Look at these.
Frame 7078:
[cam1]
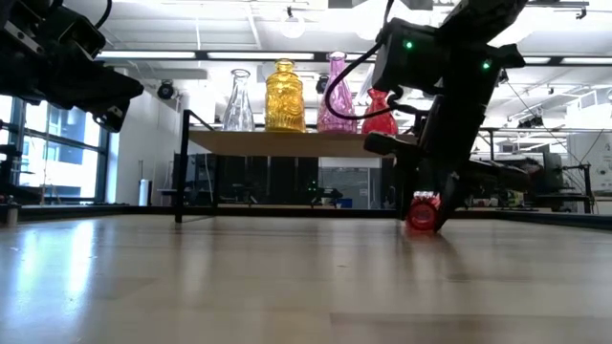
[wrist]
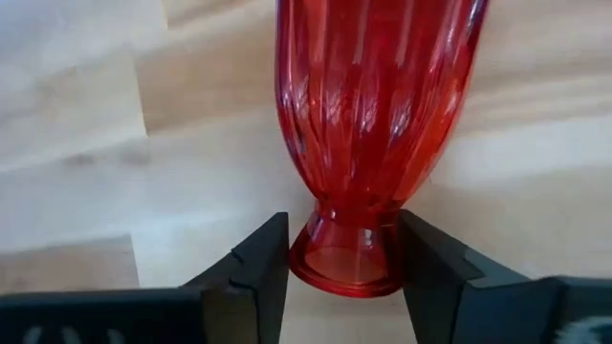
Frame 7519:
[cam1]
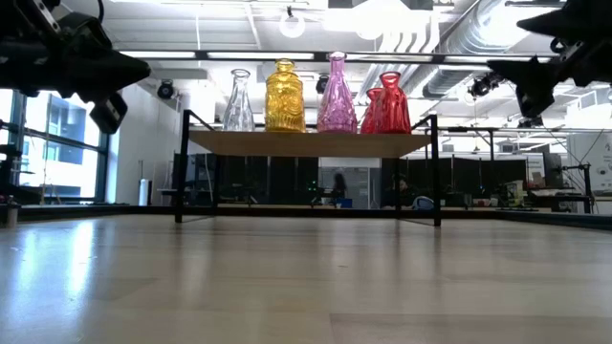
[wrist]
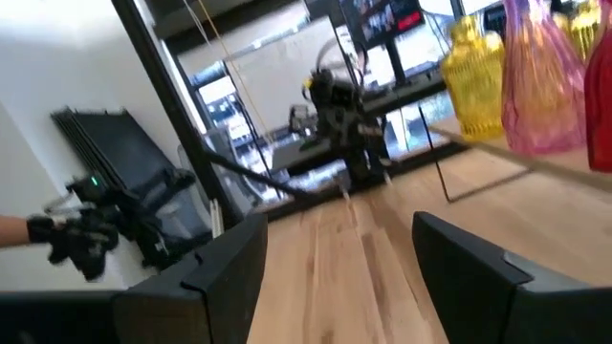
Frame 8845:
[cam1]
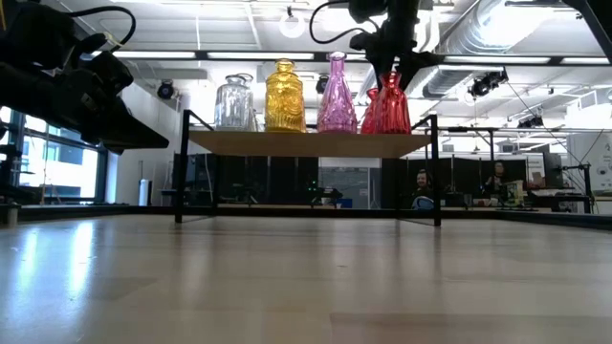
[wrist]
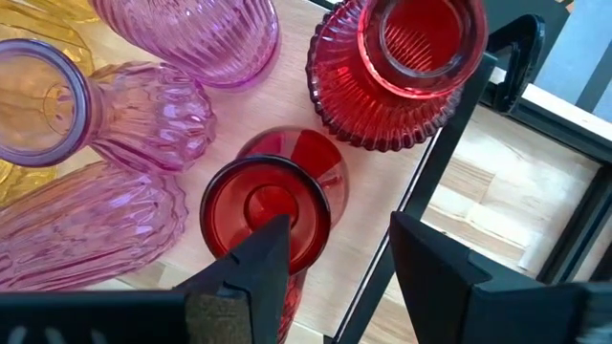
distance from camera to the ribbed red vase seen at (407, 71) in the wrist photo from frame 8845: 0.075 m
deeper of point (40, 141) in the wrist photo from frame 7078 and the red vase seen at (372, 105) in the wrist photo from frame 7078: point (40, 141) in the wrist photo from frame 7078
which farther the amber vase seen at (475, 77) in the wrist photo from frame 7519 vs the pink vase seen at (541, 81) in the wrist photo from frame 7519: the amber vase
